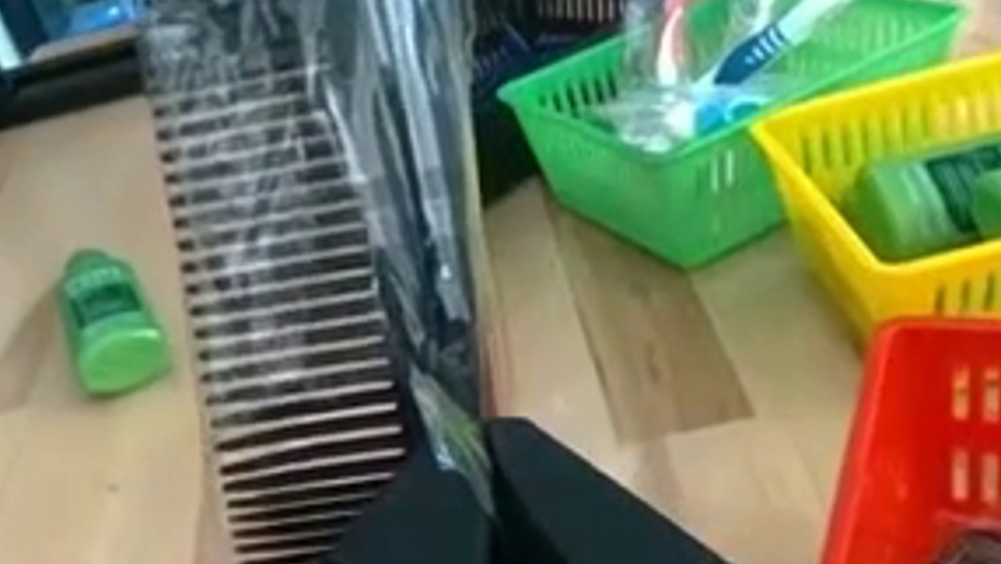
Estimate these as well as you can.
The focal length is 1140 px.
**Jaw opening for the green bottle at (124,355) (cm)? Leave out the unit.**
3.7

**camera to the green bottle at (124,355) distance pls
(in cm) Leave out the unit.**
46.0

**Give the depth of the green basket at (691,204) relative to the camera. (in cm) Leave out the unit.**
41.4

